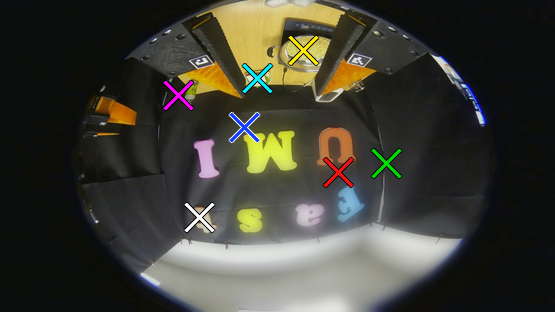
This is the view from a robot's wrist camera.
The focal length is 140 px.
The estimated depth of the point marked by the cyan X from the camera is 66.0 cm.
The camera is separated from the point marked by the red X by 93.1 cm.
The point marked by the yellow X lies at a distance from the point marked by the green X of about 100.4 cm.
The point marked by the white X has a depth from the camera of 85.1 cm.
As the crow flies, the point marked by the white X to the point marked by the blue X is 88.2 cm.
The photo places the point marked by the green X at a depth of 82.3 cm.
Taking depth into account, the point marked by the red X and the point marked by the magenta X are 137.8 cm apart.
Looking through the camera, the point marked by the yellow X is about 42.0 cm away.
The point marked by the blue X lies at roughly 89.1 cm from the camera.
